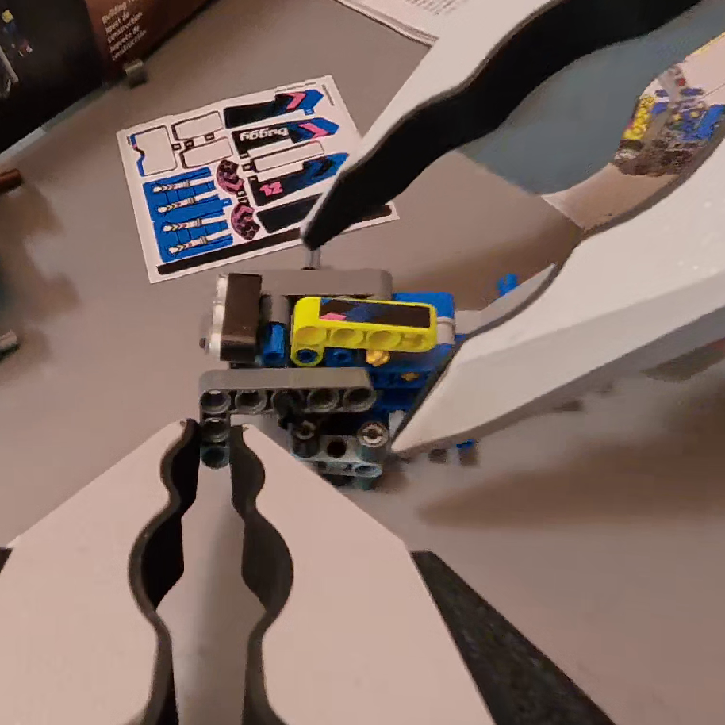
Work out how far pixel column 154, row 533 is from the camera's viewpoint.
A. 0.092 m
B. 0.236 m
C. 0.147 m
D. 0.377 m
A

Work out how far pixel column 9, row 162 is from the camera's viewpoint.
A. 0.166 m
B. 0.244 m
B

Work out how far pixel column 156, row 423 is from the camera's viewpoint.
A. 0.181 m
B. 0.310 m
A

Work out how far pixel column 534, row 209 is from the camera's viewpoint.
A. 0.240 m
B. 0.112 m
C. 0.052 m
A

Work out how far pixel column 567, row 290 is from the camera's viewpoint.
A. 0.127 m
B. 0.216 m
A

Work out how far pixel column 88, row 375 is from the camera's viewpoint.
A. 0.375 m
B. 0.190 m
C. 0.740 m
B

